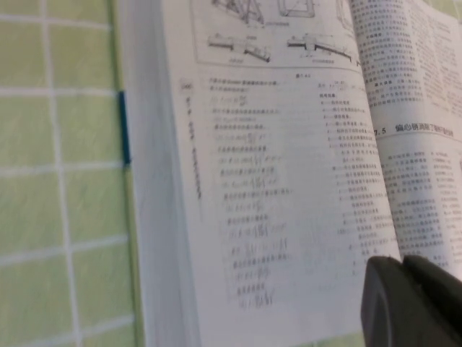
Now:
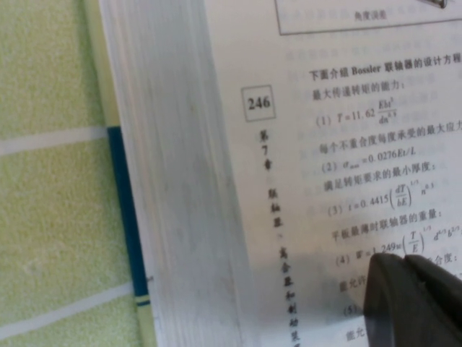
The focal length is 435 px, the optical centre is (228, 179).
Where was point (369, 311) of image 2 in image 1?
on the gripper
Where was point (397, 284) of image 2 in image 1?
on the gripper
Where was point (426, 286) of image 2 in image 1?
on the gripper
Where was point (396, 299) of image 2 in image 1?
on the gripper
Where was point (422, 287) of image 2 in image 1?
on the gripper
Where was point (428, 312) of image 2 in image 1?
on the gripper
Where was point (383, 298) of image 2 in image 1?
on the gripper
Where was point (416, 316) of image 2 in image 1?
on the gripper
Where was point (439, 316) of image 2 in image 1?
on the gripper
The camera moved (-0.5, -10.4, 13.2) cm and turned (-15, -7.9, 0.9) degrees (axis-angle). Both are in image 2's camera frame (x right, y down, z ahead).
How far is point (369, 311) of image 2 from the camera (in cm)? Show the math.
In image 1: it moves with the camera, so can't triangulate
Depth by eye ~ 11.2 cm
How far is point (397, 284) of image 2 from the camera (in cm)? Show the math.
In image 1: it moves with the camera, so can't triangulate
Depth by eye ~ 9.4 cm
